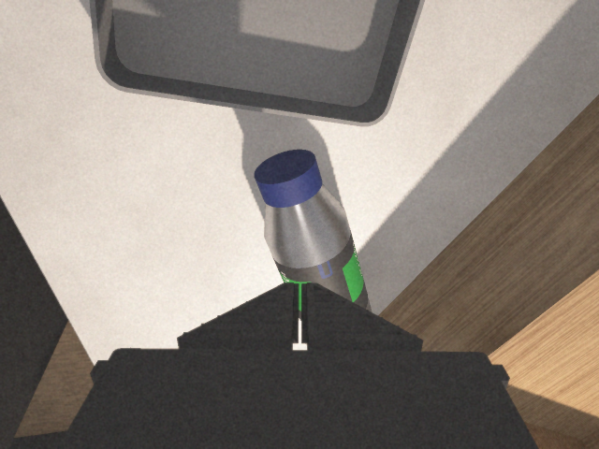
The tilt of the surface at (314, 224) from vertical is 62 degrees.
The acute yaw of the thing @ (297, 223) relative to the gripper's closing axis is 74 degrees.
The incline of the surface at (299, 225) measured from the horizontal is 22 degrees.
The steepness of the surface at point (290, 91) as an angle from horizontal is 1 degree.
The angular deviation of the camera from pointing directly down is 36 degrees.
